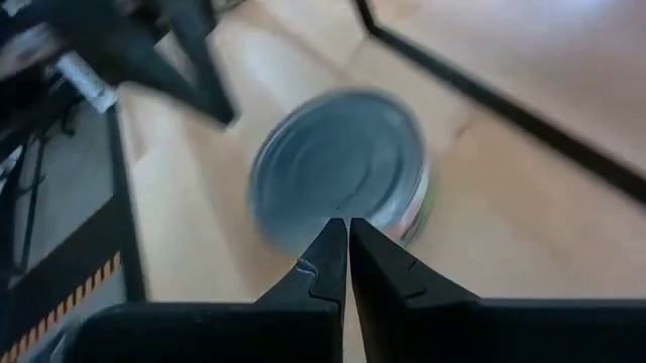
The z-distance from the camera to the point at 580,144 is 138 mm.
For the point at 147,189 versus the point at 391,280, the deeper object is the point at 147,189.
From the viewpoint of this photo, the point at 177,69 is 144 mm away.
